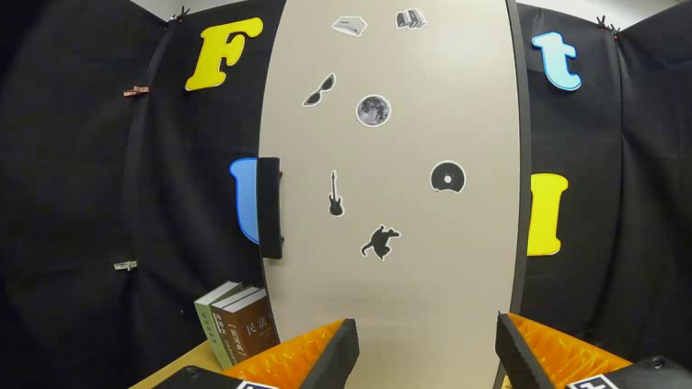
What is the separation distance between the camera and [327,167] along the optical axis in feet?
1.26

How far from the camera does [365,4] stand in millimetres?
364

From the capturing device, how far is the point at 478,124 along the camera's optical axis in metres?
0.34

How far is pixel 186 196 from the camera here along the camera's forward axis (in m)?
0.93

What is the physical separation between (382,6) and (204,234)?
2.941ft

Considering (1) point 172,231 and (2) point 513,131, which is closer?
(2) point 513,131

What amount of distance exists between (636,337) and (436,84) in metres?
1.16

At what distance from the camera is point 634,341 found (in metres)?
0.56

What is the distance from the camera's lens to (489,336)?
34.9 cm

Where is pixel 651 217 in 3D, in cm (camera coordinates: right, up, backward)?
(97.3, -9.1, -60.2)

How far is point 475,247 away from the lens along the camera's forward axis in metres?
0.35

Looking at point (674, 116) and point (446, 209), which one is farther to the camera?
point (674, 116)

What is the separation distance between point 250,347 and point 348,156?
0.52m

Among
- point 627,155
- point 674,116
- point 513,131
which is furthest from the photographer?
point 627,155

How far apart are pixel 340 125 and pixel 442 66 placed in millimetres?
161

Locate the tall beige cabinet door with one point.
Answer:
[390, 220]

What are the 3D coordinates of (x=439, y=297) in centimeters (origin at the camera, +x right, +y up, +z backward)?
(11.7, -15.7, -36.3)

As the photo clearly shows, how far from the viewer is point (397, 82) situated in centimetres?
36.2
